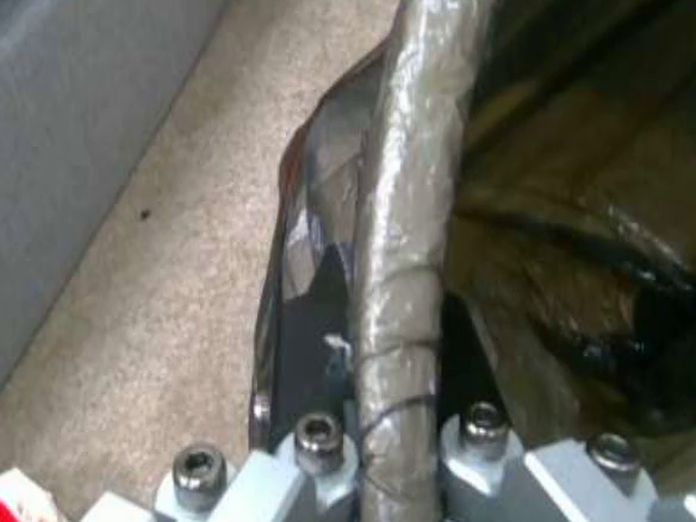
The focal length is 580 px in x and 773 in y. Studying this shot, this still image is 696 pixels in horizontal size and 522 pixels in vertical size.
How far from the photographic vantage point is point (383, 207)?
0.10 meters

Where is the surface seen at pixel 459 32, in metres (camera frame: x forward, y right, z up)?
(0.108, 0.020, 0.031)

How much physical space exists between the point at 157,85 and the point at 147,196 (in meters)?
0.09

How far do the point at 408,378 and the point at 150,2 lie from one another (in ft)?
1.73

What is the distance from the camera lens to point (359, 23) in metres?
0.71

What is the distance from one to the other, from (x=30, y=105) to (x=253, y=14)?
363 mm

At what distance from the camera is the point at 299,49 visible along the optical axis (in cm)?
68.7

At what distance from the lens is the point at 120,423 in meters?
0.44

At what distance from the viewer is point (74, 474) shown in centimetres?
41.6

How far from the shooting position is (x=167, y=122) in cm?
62.3

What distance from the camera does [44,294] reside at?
47.8 centimetres

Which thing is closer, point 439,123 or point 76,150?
point 439,123

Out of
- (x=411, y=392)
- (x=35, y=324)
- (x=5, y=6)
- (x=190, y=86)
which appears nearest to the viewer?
(x=411, y=392)

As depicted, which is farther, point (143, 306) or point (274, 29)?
point (274, 29)

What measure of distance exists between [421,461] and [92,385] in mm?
423

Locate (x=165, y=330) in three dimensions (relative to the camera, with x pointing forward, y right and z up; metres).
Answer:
(0.483, -0.157, -0.045)

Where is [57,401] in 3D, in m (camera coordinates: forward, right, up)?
(0.448, -0.237, -0.086)

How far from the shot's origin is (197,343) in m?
0.48

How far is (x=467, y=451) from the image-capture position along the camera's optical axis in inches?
3.98

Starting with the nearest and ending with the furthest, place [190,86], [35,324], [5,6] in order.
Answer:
[5,6] → [35,324] → [190,86]

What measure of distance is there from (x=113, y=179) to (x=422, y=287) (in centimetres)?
50.4

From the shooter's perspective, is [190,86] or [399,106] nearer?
[399,106]

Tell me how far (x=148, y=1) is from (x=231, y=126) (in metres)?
0.13
